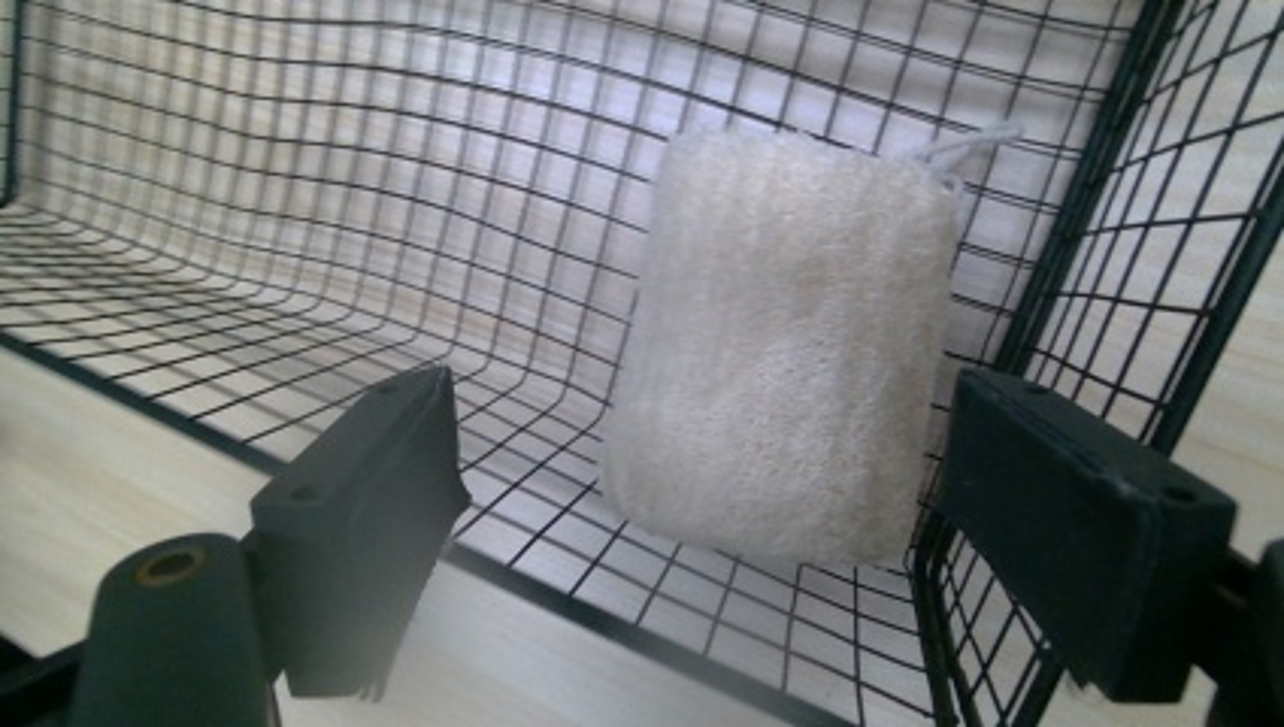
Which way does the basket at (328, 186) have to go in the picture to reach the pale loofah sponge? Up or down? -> down
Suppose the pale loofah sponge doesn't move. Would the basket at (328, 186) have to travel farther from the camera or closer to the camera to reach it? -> closer
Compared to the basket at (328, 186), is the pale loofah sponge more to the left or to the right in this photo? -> right
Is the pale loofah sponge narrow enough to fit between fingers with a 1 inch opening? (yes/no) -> no
